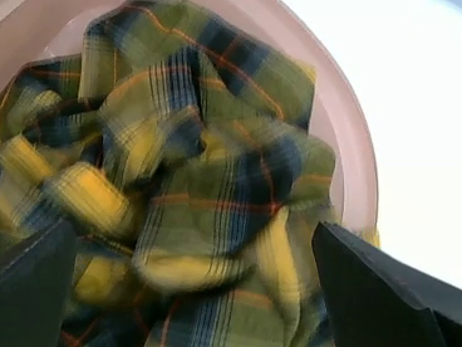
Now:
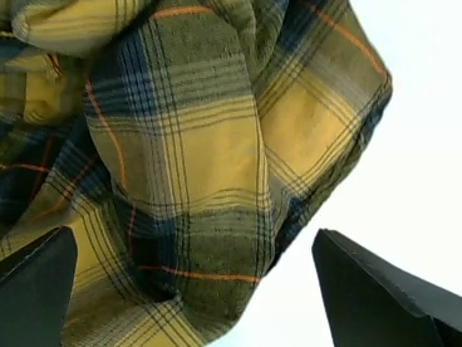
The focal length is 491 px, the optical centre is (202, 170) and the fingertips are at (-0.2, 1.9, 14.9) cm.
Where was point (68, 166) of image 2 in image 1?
out of view
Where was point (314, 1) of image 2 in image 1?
[343, 320]
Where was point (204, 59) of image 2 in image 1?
[254, 337]
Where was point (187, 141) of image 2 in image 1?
out of view
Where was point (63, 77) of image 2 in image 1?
[124, 272]
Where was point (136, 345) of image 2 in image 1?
out of view
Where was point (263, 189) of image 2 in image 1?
out of view
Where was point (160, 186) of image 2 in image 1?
out of view
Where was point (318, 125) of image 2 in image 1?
out of view
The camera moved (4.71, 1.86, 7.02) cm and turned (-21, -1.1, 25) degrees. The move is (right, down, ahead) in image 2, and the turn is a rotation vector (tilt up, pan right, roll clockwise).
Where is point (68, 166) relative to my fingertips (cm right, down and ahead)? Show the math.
Match in image 1: out of view, so can't triangulate
Depth by eye ≈ 28.9 cm
Right of the camera = (x - centre x) × depth / focal length = (68 - 202) × 28.9 / 491 = -7.9 cm
Down from the camera = (y - centre y) × depth / focal length = (166 - 170) × 28.9 / 491 = -0.2 cm
From the fingertips = (right, down, depth) - fingertips = (-7.9, -0.2, 28.9) - (-0.2, 1.9, 14.9) = (-7.7, -2.1, 14.0) cm
Between the fingers? no
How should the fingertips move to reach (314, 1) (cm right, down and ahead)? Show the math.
Match in image 1: (343, 320)
Lens distortion: small
Corrected for the turn = (343, 320) rotated by (21, 1.1, -25) degrees = (361, 67)
Disparity in y = 67 - 1 = 66 px
Pixels from centre = 67 - 170 = -103 px
Depth = (focal length × move down - pixels from centre × move ahead) / disparity = (491 × 1.86 - (-103) × 7.02) / 66 = (913.26 - (-723.06)) / 66 = 1636.32 / 66 = 24.8 cm
Right of the camera = (x - centre x) × depth / focal length = (314 - 202) × 24.8 / 491 = 5.7 cm
Down from the camera = (y - centre y) × depth / focal length = (1 - 170) × 24.8 / 491 = -8.5 cm
From the fingertips = (right, down, depth) - fingertips = (5.7, -8.5, 24.8) - (-0.2, 1.9, 14.9) = (5.9, -10.4, 9.9) cm
Between the fingers? no
